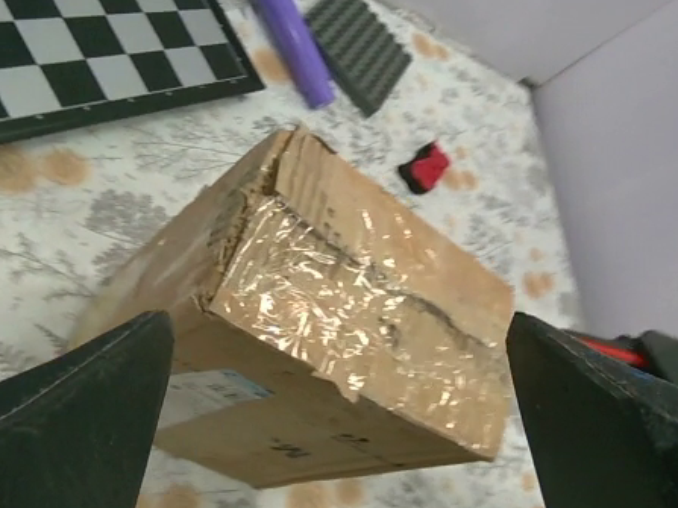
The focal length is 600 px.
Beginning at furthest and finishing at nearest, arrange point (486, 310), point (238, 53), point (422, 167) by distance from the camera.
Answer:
point (422, 167) → point (238, 53) → point (486, 310)

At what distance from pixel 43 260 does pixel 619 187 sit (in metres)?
0.777

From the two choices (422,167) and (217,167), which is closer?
(217,167)

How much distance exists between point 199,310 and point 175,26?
1.228 feet

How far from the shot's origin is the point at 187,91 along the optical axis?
497mm

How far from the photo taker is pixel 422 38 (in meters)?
0.812

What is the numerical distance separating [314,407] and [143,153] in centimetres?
28.9

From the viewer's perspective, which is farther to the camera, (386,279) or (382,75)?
(382,75)

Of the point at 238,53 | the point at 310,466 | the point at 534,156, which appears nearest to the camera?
the point at 310,466

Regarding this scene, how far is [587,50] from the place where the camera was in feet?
3.089

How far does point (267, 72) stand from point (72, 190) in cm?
25.0

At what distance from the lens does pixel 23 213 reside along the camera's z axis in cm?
39.8

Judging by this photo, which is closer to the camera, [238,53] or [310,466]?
[310,466]

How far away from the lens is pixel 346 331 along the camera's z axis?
24.6cm

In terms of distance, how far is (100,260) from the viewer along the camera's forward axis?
42.0cm

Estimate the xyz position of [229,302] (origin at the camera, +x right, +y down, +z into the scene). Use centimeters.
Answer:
(-4.0, 1.8, 21.8)

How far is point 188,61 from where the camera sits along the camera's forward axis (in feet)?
1.667

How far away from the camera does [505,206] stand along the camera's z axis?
0.794 metres

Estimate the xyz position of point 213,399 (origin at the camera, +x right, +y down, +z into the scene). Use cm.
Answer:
(-6.2, 7.2, 29.3)

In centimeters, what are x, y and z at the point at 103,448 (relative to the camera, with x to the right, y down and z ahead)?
(-4.3, 3.6, 10.9)

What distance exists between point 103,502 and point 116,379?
2.2cm

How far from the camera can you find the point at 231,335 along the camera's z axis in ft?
0.736

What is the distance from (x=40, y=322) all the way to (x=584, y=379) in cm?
36.4
